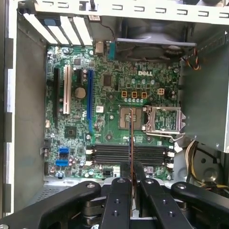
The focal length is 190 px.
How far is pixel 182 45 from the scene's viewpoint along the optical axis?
0.210 metres

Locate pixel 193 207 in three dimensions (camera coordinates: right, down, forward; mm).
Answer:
(43, 51, 101)

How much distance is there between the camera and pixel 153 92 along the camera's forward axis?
35.2 centimetres

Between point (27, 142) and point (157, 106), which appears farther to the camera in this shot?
point (157, 106)

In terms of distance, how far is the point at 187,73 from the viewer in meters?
0.335

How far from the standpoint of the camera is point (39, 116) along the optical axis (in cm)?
33.4

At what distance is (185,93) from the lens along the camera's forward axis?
34.1cm

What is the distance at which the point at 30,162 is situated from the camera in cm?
30.4

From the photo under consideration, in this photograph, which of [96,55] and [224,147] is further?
[96,55]

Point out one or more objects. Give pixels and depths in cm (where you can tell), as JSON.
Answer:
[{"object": "motherboard", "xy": [107, 95], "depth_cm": 35.2}, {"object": "ram", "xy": [130, 139]}]

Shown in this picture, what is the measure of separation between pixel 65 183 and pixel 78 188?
28.9 centimetres

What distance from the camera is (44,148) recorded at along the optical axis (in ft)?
1.141

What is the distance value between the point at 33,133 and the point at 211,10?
0.297 m

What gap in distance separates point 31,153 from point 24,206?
0.079 m

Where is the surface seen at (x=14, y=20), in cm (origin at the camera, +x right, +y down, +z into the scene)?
(-10.3, -9.7, 19.5)

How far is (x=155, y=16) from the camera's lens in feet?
0.626

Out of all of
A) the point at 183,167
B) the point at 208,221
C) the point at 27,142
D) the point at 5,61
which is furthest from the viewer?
the point at 183,167

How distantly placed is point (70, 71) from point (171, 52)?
17.9 centimetres
